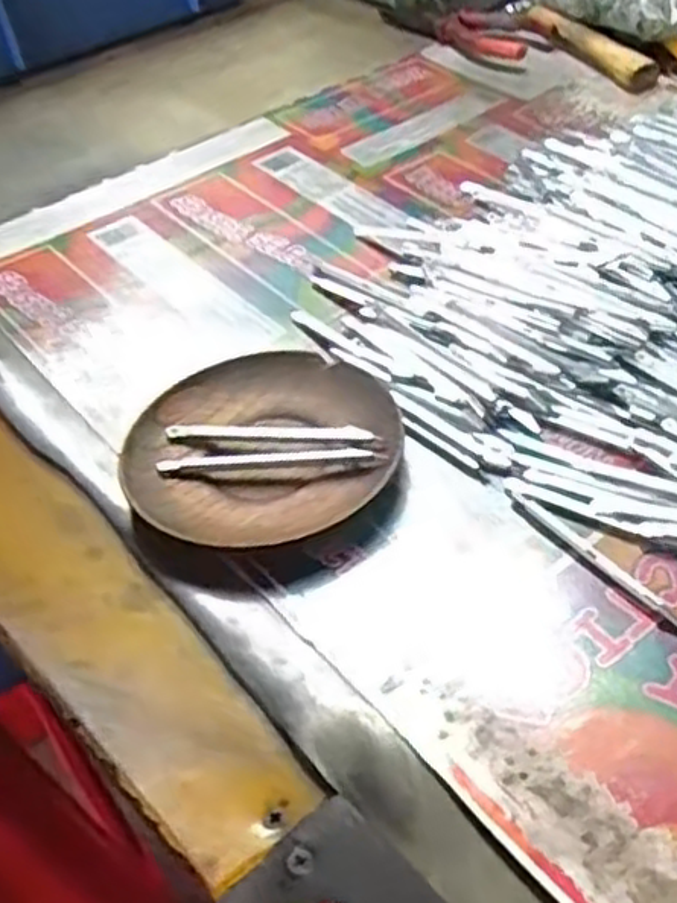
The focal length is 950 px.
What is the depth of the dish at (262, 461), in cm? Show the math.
Edge pixels: (121, 449), (404, 449)
Physical span: about 12.3 cm
Apparent span = 404 - 121 = 283 px
Distance from the camera = focal length * physical span / apparent span = 950 * 12.3 / 283 = 41.3 cm
